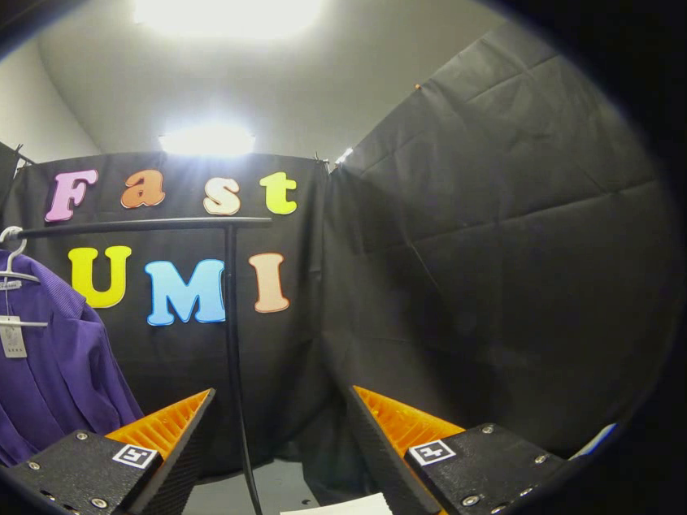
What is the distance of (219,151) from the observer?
1.308m

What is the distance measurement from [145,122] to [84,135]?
2.982 feet

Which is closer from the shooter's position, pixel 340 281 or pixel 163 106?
pixel 340 281

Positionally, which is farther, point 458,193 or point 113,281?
point 113,281

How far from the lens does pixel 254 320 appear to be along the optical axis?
1117 millimetres

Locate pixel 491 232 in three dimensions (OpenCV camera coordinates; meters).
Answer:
(0.382, -0.075, 0.584)

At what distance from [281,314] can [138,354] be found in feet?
2.334

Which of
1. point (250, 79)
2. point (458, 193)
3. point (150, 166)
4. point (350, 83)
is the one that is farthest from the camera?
point (350, 83)

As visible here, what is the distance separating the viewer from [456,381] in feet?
1.952

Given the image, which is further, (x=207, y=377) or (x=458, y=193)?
(x=207, y=377)

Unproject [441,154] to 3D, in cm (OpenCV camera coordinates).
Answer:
(32.6, -36.4, 72.9)

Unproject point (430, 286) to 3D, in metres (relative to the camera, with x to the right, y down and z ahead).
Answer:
(0.270, 0.094, 0.762)

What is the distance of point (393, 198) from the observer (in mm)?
960

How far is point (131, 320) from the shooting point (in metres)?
0.806

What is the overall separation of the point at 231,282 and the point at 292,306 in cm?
93.1

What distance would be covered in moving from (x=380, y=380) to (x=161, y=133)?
3.879 metres

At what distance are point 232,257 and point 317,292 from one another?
999mm

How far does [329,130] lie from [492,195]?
10.686ft

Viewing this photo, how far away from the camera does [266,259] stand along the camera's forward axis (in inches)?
48.21

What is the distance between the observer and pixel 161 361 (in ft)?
2.661

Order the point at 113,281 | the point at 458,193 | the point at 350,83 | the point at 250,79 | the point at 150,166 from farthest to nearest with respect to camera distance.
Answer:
the point at 350,83 > the point at 250,79 > the point at 150,166 > the point at 113,281 > the point at 458,193

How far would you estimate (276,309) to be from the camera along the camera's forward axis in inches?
46.76

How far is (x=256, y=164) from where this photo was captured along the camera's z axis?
1380 mm
